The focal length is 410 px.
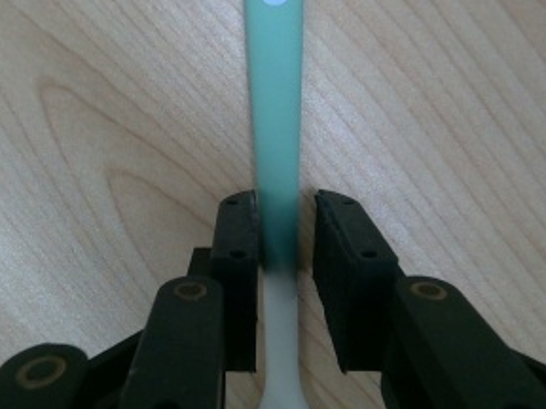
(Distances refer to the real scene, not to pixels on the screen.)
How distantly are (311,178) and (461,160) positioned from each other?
4.1 cm

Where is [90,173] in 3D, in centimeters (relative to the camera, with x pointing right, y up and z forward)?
(-4.8, 0.8, 10.4)

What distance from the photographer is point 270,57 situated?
8.5 centimetres

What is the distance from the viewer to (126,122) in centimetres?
10.3

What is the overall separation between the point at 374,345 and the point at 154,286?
60 mm

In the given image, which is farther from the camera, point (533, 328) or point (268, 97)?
point (533, 328)

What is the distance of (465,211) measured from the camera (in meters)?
0.113

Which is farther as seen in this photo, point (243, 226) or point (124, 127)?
point (124, 127)

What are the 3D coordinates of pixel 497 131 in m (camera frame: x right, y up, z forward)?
(0.059, 0.019, 0.111)

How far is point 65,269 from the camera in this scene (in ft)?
0.350

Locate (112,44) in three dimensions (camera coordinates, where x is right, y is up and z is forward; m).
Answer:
(-0.040, 0.040, 0.101)

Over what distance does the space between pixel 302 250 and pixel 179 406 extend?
0.055 m

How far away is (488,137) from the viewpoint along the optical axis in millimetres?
111

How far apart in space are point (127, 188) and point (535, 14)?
0.115 meters

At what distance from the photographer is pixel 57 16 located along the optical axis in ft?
0.325

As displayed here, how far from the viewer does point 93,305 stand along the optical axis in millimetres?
109

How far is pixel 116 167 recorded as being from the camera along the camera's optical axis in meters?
0.105

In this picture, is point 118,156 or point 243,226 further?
point 118,156

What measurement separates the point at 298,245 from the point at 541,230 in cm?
7.0

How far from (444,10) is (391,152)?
0.038 metres

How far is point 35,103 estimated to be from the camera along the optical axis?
0.331 feet
